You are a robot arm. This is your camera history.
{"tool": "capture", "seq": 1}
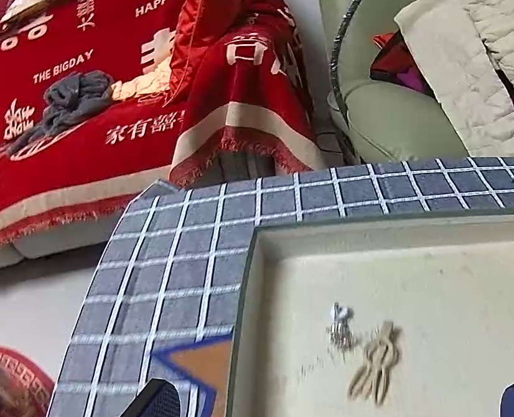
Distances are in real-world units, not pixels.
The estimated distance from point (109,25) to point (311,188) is 136.2cm.
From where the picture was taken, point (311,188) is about 38.6cm away.
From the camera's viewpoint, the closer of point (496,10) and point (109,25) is point (496,10).
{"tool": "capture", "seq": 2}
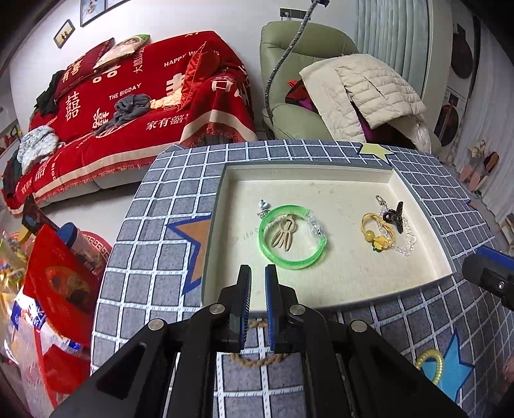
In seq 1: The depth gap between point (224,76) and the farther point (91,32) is 52.0cm.
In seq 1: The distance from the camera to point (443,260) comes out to 27.0cm.
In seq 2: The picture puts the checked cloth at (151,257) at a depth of 21.4cm.
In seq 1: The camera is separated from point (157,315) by 28.5cm.
